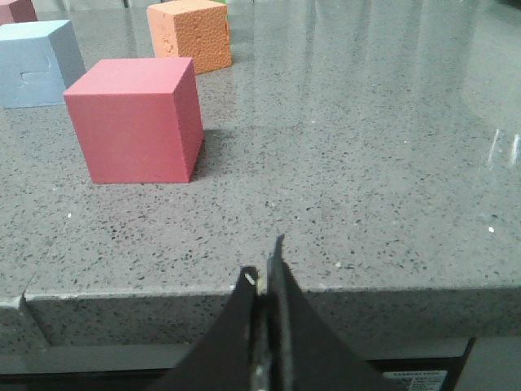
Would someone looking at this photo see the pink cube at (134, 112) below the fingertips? No.
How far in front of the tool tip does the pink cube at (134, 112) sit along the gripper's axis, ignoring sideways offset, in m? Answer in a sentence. The fingertips would come level with the pink cube at (134, 112) after a forward move of 0.13 metres.
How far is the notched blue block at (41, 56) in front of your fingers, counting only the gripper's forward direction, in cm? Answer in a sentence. The approach depth from the fingertips to the notched blue block at (41, 56) is about 26 centimetres.
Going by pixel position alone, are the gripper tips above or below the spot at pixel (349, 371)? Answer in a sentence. In the image, the gripper tips are above the spot at pixel (349, 371).
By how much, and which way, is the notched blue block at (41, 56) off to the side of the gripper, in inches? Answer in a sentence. The left/right gap between the gripper fingers and the notched blue block at (41, 56) measures 7 inches to the left.
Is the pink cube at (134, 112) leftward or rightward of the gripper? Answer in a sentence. With the gripper as reference, the pink cube at (134, 112) sits to the left.
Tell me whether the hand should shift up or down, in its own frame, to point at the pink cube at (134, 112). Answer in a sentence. In the tool frame, the vertical direction toward the pink cube at (134, 112) is up.
